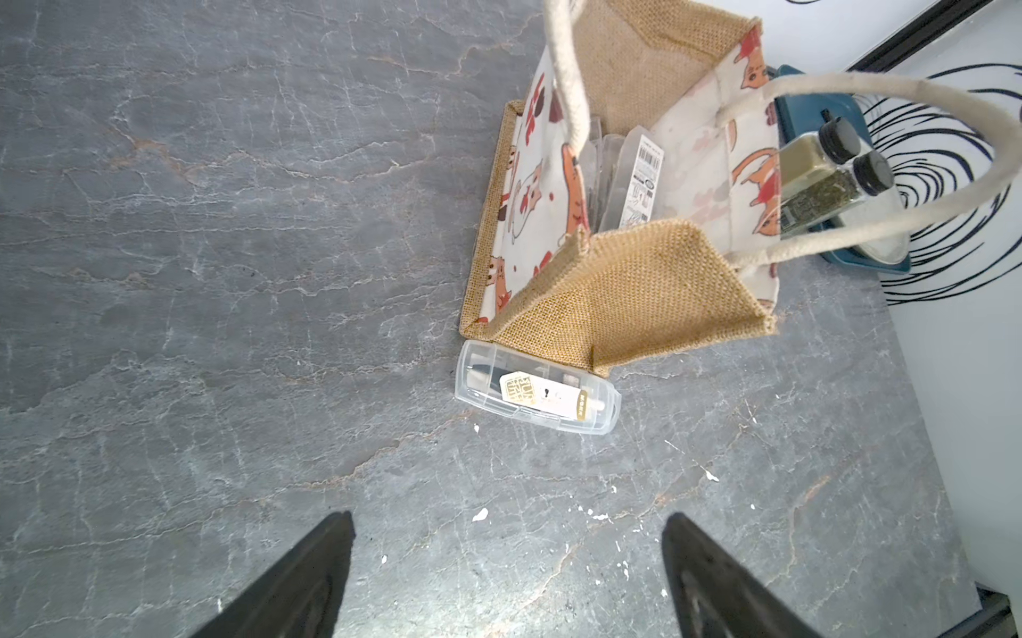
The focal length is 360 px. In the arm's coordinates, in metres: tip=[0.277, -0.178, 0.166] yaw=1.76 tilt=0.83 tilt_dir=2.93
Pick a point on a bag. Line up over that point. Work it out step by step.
Bag: pixel (594, 302)
Where the gripper would land: (414, 469)
Gap right in the image ≈ 0.110 m
Gap up in the image ≈ 0.105 m
Image right, in the arm's axes = (cos(yaw), sin(yaw)) = (cos(1.76), sin(1.76)) = (-0.188, 0.982)
Image up, in the arm's axes = (-sin(yaw), cos(yaw)) = (-0.982, -0.188)
Move = gap right * image right + gap up * image up = 0.110 * (-0.188, 0.982) + 0.105 * (-0.982, -0.188) = (-0.124, 0.088) m
New position = tip + move = (0.277, -0.178) + (-0.124, 0.088) = (0.153, -0.090) m
Distance to move = sqrt((-0.124)^2 + 0.088^2) = 0.152 m
Lined up to begin with (within 0.02 m)? 0.152 >= 0.02, so no
